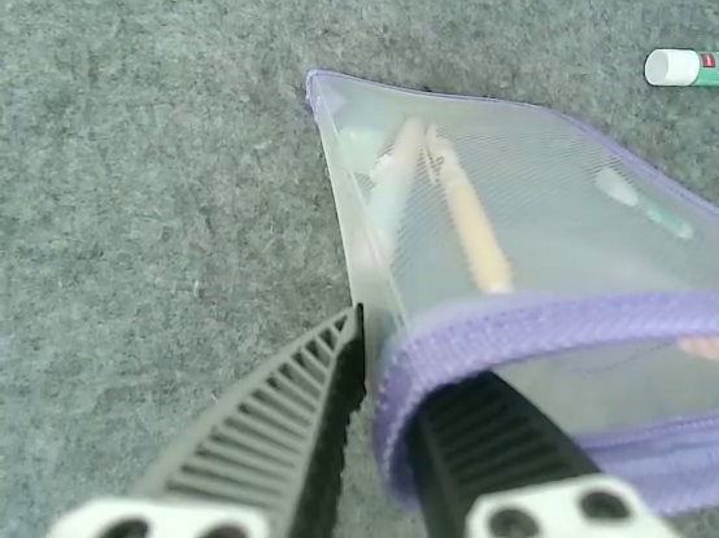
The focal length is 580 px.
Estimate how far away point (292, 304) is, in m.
0.264
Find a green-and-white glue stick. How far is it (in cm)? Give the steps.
Position in the image: (670, 68)
Edges: (712, 53), (712, 86)
Size in pixels = 86 - 53 = 33 px
Physical size: about 1.9 cm
Depth = focal length * physical size / size in pixels = 580 * 1.9 / 33 = 33.4 cm
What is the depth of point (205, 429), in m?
0.094
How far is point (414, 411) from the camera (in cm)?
10.5
